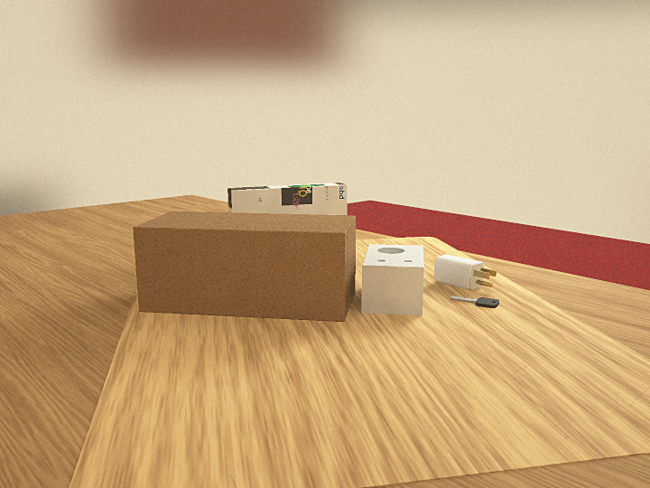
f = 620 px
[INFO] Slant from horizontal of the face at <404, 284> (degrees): 90
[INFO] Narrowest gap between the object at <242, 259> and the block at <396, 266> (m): 0.01
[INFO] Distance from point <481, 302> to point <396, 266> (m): 0.10
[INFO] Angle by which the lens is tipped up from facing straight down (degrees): 77
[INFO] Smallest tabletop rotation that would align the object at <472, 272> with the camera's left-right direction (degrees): 47
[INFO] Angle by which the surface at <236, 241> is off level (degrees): 90
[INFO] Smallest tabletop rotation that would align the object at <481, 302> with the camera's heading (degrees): 63
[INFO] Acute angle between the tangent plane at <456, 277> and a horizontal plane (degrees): 90
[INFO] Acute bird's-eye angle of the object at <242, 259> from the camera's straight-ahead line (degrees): 81
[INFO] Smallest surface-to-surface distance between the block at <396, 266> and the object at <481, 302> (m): 0.03
